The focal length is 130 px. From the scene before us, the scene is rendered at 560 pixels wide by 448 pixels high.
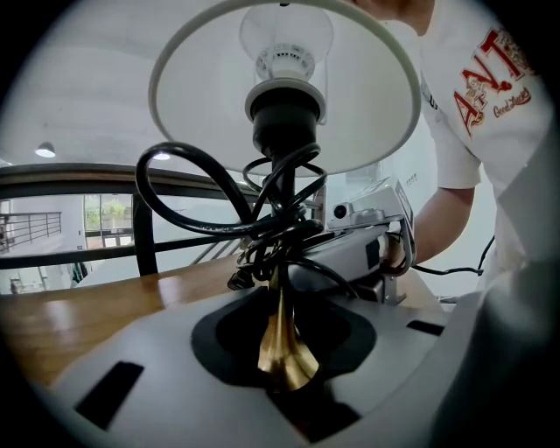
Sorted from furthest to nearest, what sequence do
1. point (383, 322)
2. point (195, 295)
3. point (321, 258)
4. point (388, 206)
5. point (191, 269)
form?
point (191, 269) → point (195, 295) → point (388, 206) → point (321, 258) → point (383, 322)

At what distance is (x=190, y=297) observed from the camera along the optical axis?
206mm

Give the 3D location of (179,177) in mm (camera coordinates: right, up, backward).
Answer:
(-328, 153, -357)

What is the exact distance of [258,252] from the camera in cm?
9.5

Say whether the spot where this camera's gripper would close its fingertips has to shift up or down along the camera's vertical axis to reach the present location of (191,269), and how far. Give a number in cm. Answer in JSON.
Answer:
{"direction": "down", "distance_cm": 7.6}

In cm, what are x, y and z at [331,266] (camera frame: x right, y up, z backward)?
(3.2, -2.7, -7.8)

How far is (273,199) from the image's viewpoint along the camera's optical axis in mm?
96

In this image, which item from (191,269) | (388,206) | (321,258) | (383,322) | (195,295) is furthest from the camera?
(191,269)

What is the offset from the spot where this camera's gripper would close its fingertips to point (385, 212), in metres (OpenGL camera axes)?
(0.100, 0.066, -0.005)

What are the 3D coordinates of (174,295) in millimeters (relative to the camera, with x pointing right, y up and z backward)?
(-209, -141, -201)

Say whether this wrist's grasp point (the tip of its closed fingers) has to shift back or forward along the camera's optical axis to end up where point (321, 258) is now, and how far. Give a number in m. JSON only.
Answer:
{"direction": "back", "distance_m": 0.033}

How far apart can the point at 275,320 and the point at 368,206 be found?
148 millimetres

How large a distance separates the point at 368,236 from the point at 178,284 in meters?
0.355

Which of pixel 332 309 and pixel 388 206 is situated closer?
pixel 332 309

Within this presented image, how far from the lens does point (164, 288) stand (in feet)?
0.699

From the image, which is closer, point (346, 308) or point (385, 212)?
point (346, 308)

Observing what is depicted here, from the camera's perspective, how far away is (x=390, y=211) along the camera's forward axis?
0.363 ft

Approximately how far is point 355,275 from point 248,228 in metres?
0.079

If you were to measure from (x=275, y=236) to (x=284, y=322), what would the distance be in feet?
0.218

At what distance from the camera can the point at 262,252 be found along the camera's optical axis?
0.314ft

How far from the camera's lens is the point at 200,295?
221 mm

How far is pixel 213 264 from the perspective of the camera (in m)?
0.373

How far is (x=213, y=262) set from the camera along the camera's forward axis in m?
0.387

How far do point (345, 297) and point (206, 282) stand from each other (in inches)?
12.05

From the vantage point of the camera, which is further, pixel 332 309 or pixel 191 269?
pixel 191 269

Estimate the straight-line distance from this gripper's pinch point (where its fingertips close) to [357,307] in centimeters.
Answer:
6.1
